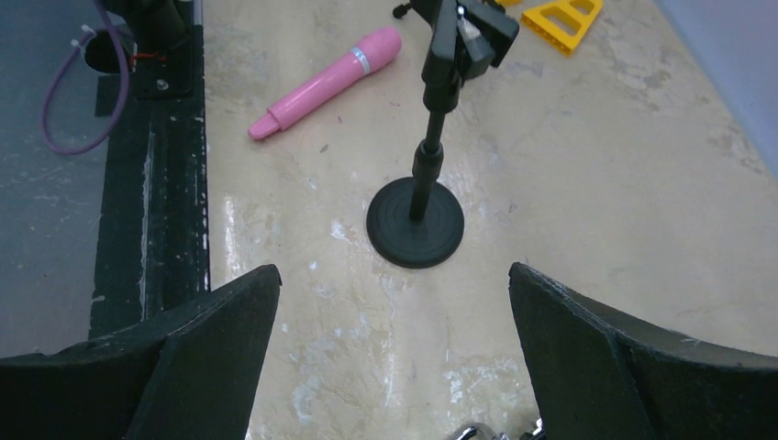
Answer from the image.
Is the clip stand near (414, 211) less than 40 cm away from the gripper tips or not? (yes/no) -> Yes.
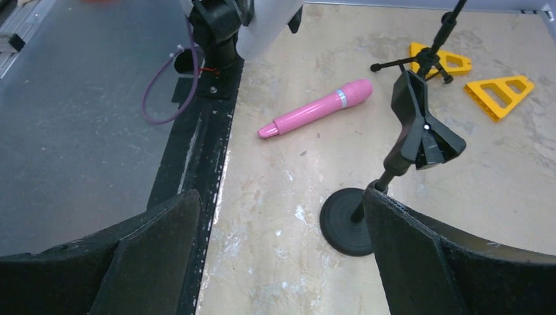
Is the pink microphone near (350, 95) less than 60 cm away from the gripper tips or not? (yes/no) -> Yes.
